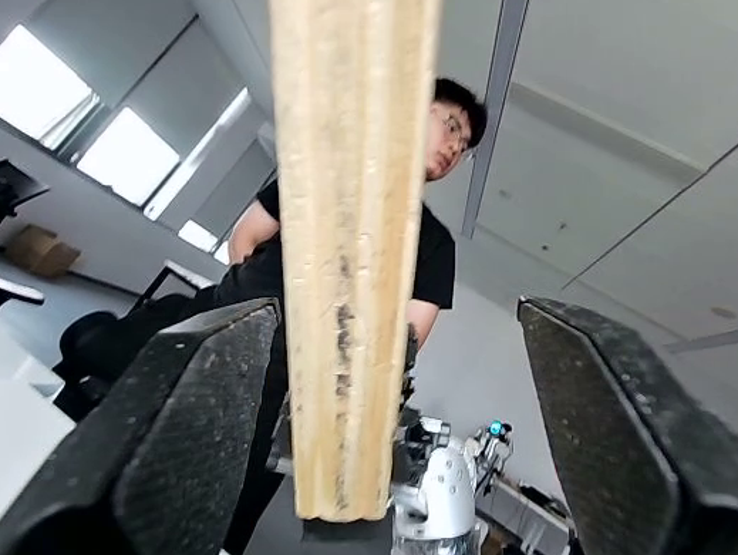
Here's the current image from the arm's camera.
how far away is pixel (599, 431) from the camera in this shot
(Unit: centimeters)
6.4 cm
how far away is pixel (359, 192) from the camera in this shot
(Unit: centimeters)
10.7 cm
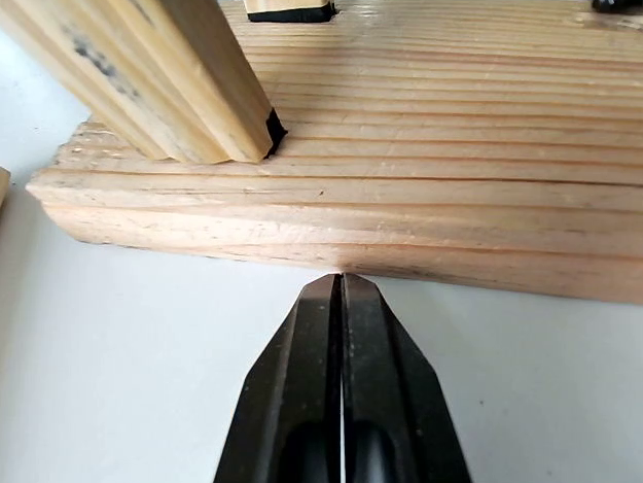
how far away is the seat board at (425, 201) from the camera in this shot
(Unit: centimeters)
8.4 cm
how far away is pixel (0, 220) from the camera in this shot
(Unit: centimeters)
14.5 cm
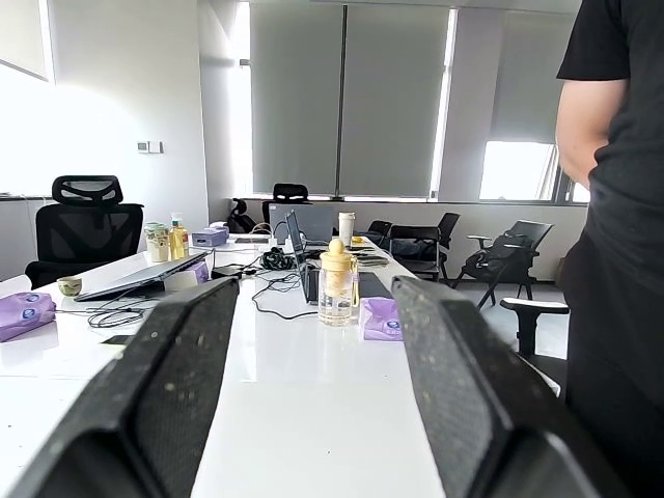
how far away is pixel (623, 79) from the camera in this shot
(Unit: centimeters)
45.1 cm
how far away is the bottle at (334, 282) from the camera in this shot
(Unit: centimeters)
66.3 cm
